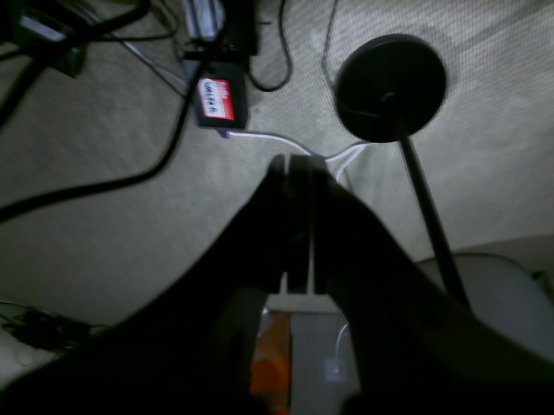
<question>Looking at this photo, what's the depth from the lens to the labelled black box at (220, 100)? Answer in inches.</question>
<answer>22.3 in.</answer>
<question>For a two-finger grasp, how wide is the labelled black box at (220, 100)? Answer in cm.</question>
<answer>9.7 cm.</answer>
